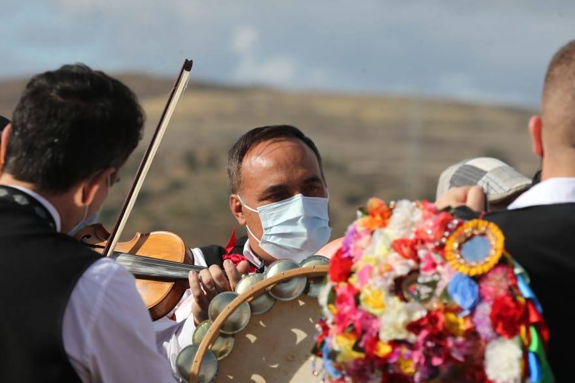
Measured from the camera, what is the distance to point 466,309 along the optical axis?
471 cm

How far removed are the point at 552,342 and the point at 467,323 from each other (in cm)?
26

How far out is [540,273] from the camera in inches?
192

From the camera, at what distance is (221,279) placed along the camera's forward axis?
25.2 ft

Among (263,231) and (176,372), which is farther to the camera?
(263,231)

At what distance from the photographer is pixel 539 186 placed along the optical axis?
5154mm

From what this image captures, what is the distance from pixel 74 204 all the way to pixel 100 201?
176 mm

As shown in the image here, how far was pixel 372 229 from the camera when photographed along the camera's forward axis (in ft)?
16.6

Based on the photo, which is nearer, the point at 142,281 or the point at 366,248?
the point at 366,248

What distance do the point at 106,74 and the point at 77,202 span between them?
0.51 meters

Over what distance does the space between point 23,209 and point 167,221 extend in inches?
2210

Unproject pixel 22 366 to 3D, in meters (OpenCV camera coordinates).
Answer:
(-0.65, 0.43, 5.13)

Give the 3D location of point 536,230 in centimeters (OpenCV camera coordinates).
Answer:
(58, 9, 494)

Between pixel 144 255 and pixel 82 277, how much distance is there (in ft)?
13.3

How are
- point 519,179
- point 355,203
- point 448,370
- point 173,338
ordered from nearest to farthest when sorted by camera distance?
point 448,370
point 519,179
point 173,338
point 355,203

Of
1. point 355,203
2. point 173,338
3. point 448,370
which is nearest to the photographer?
point 448,370

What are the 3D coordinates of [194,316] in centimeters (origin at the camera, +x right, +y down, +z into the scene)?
(-34, 46, 777)

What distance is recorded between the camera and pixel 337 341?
491 centimetres

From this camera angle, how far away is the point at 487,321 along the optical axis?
4.69 metres

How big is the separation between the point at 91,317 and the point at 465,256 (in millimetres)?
1025

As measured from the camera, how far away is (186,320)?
828 centimetres

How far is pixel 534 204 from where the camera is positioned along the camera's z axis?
5122mm

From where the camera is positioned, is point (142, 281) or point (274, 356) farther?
point (142, 281)
